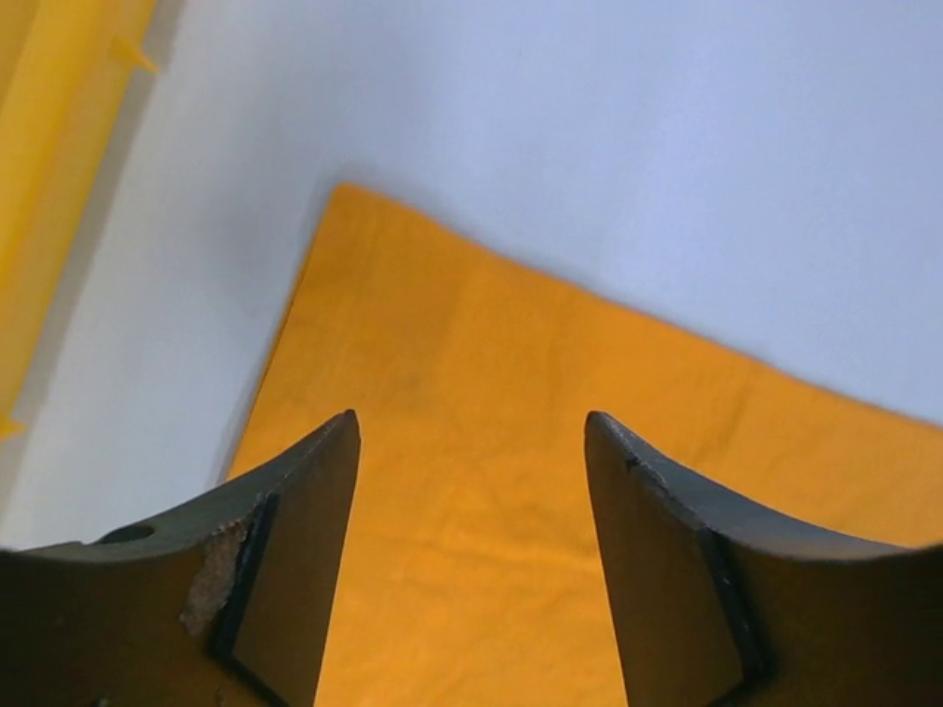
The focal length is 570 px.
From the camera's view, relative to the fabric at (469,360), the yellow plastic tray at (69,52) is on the left.
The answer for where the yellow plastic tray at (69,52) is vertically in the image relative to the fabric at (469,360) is up.
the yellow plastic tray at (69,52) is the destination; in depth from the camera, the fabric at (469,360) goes closer
